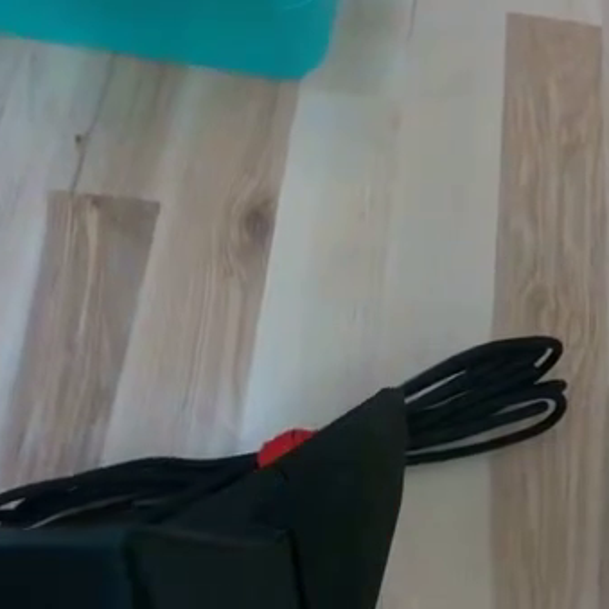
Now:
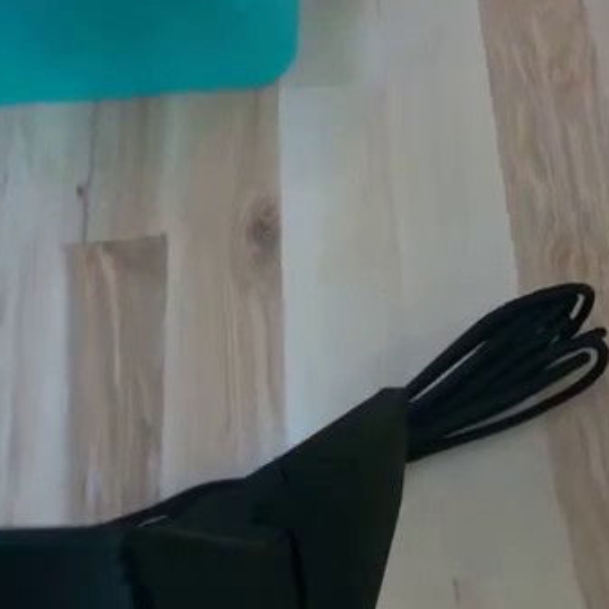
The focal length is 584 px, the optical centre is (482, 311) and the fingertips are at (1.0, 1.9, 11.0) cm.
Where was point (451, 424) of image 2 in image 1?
[414, 443]
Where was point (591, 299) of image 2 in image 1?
[559, 352]
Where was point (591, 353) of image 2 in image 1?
[550, 403]
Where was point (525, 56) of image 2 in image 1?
[539, 111]
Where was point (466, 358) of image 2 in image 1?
[441, 383]
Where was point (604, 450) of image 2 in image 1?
[542, 494]
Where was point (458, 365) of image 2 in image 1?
[434, 388]
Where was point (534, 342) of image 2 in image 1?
[502, 383]
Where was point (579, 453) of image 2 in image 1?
[518, 493]
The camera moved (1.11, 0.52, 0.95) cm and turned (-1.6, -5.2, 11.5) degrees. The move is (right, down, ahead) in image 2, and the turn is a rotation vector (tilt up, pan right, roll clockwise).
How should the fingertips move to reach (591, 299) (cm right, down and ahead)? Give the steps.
Match in image 1: (559, 352)
Lens distortion: small
Corrected for the turn = (559, 352) rotated by (1.6, 5.2, -11.5) degrees = (618, 315)
Disparity in x = 618 - 591 = 27 px
Pixels from centre = 618 - 482 = 136 px
Depth = (focal length * move right - pixels from centre * move ahead) / disparity = (584 * 1.11 - 136 * 0.95) / 27 = (648.24 - 129.2) / 27 = 519.04 / 27 = 19.2 cm
Right of the camera = (x - centre x) * depth / focal length = (591 - 482) * 19.2 / 584 = 3.6 cm
Down from the camera = (y - centre y) * depth / focal length = (299 - 311) * 19.2 / 584 = -0.4 cm
Offset = (right, down, depth) - fingertips = (3.6, -0.4, 19.2) - (1.0, 1.9, 11.0) = (2.6, -2.3, 8.2) cm
Would the fingertips close on that exact spot? no
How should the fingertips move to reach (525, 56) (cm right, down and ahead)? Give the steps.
Match in image 1: (539, 111)
Lens distortion: small
Corrected for the turn = (539, 111) rotated by (1.6, 5.2, -11.5) degrees = (550, 78)
Disparity in x = 550 - 525 = 25 px
Pixels from centre = 550 - 482 = 68 px
Depth = (focal length * move right - pixels from centre * move ahead) / disparity = (584 * 1.11 - 68 * 0.95) / 25 = (648.24 - 64.6) / 25 = 583.64 / 25 = 23.3 cm
Right of the camera = (x - centre x) * depth / focal length = (525 - 482) * 23.3 / 584 = 1.7 cm
Down from the camera = (y - centre y) * depth / focal length = (56 - 311) * 23.3 / 584 = -10.2 cm
Offset = (right, down, depth) - fingertips = (1.7, -10.2, 23.3) - (1.0, 1.9, 11.0) = (0.7, -12.1, 12.3) cm
Would the fingertips close on that exact spot? no
